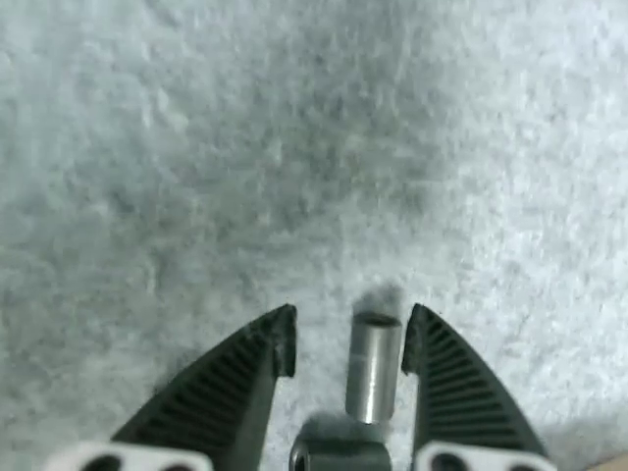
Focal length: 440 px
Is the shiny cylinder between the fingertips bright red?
No, the shiny cylinder between the fingertips is a silvery grey.
At what distance from the camera does the short grey metal sleeve at column 374, row 364 appear (cm)?
15.2 centimetres.
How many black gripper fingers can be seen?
Two black gripper fingers can be seen.
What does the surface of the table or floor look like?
It is a mottled grey with lighter and darker patches.
How much distance separates the camera from pixel column 549, row 347 (cm)?
20.2 centimetres.
